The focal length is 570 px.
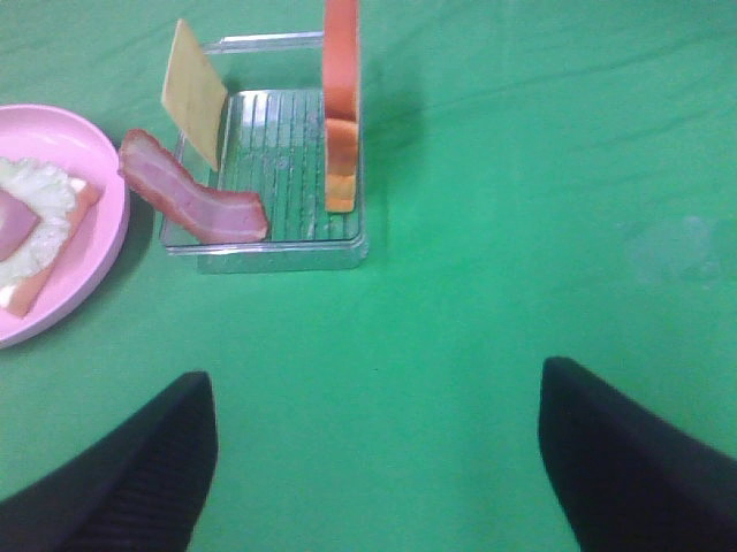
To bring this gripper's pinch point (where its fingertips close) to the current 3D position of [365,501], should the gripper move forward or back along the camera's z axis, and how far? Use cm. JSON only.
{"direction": "forward", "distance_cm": 21.1}

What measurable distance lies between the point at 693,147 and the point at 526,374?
217mm

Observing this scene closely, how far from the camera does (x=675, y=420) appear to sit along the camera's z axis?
0.339m

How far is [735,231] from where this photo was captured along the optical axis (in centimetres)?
39.0

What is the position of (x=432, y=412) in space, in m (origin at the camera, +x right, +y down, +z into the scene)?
(0.039, 0.095, 0.350)

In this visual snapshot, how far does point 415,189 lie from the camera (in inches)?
16.68

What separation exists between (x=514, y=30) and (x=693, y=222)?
215 millimetres

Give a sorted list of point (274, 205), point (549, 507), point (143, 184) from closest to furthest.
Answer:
1. point (549, 507)
2. point (143, 184)
3. point (274, 205)

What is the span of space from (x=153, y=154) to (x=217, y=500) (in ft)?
0.695

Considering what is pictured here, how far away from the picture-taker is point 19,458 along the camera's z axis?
0.357m

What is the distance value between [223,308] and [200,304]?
0.017m

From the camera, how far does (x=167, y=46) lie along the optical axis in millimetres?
506

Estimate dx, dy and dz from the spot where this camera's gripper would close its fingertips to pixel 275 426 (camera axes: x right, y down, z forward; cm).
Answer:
(-5.7, 7.3, 23.3)

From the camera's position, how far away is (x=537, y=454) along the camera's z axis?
0.335 m

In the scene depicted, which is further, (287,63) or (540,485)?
(287,63)

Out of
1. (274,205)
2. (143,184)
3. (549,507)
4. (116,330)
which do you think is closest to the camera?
(549,507)

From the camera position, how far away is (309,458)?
344 millimetres

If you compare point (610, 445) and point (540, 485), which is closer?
point (610, 445)

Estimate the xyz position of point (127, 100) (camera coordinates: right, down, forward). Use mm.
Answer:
(-200, -129, 481)

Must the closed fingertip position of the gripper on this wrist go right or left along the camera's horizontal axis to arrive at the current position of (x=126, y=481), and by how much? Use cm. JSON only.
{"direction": "left", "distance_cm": 3.3}

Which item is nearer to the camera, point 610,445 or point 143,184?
point 610,445

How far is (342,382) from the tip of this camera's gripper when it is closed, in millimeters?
247

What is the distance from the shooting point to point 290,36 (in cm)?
44.7

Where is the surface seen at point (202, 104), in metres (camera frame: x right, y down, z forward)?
(-0.125, -0.113, 0.432)

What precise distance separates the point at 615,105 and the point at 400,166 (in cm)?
17.3

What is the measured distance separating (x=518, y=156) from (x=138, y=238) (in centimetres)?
28.6

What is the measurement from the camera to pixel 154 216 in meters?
0.429
